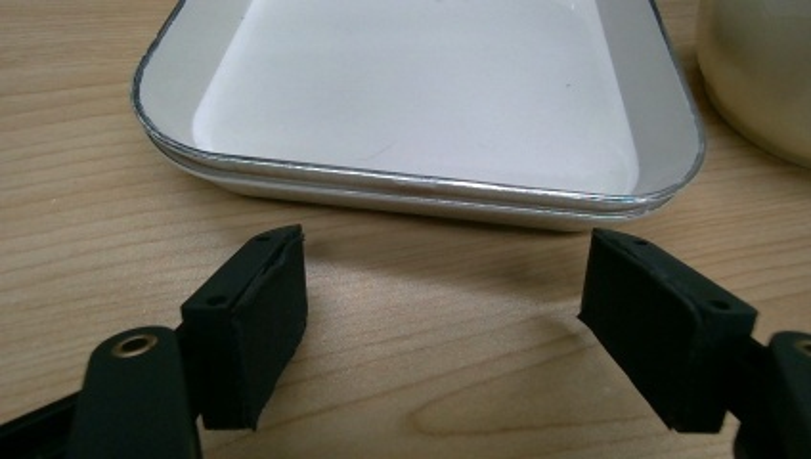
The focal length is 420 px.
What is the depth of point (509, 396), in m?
0.098
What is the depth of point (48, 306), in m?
0.101
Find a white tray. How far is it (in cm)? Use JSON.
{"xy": [500, 111], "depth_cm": 13.7}
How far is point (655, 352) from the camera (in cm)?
7.0
